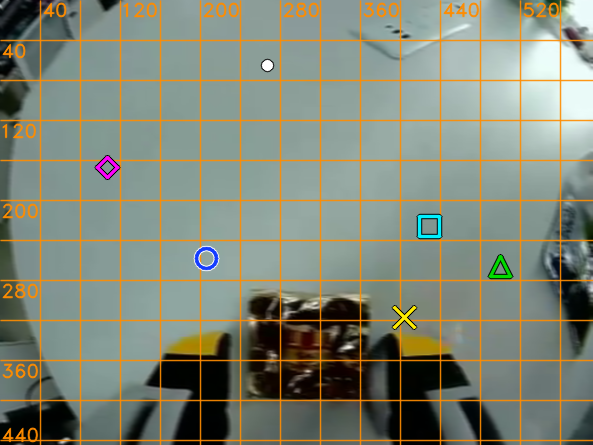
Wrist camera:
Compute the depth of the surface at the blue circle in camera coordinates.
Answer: 13.0cm
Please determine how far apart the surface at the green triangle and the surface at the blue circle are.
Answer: 18.5cm
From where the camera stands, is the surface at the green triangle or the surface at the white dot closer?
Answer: the surface at the green triangle
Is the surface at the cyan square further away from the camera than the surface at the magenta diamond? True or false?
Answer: false
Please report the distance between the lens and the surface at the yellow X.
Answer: 11.8cm
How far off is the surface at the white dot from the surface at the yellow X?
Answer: 19.5cm
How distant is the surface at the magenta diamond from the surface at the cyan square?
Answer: 23.2cm
